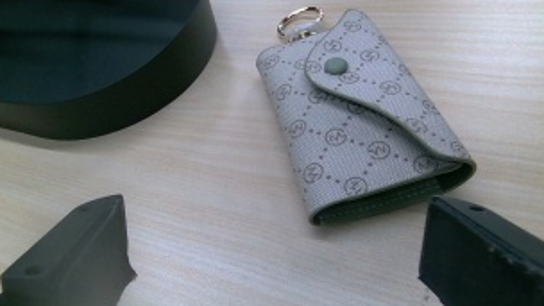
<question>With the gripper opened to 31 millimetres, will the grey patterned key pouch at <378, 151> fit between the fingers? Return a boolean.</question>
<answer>false</answer>
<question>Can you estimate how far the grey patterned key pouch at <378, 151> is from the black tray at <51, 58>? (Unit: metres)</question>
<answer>about 0.242 metres</answer>
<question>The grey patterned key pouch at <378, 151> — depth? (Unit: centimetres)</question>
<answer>about 15.3 centimetres</answer>
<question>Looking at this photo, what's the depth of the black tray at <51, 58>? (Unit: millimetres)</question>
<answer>about 279 millimetres</answer>
